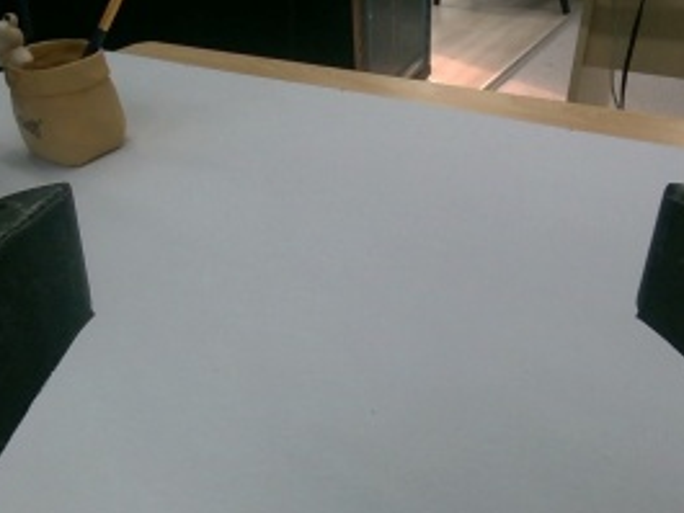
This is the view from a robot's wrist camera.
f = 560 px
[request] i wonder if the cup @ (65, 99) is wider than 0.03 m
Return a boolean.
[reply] True
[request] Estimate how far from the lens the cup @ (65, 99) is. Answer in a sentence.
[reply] The camera is 0.396 m from the cup @ (65, 99).
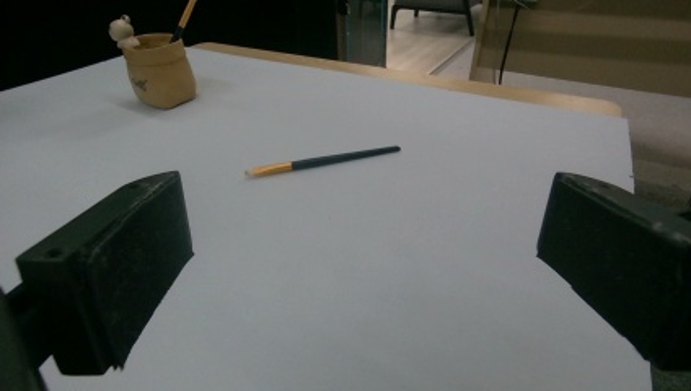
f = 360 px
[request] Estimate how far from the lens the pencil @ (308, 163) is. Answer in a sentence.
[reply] The camera is 0.334 m from the pencil @ (308, 163).
